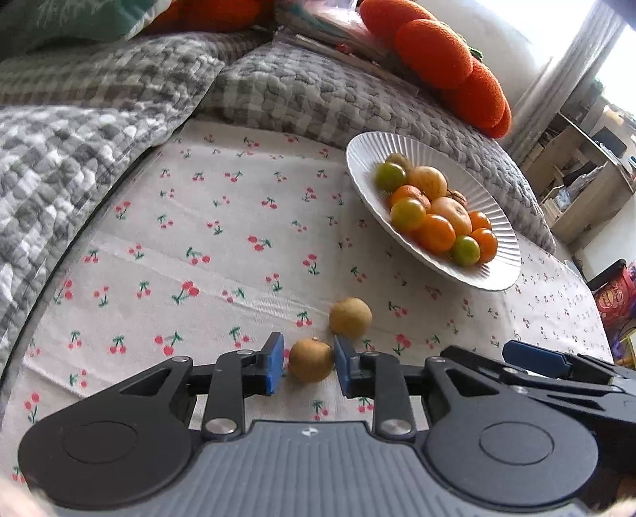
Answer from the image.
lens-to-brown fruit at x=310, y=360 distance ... 14.4 centimeters
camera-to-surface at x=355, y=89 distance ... 30.8 centimeters
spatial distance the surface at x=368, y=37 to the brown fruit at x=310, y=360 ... 54.3 centimeters
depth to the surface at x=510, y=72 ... 145.9 centimeters
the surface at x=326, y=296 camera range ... 20.7 centimeters
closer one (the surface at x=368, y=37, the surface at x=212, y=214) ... the surface at x=212, y=214
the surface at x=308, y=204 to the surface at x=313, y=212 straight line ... 1.0 centimeters
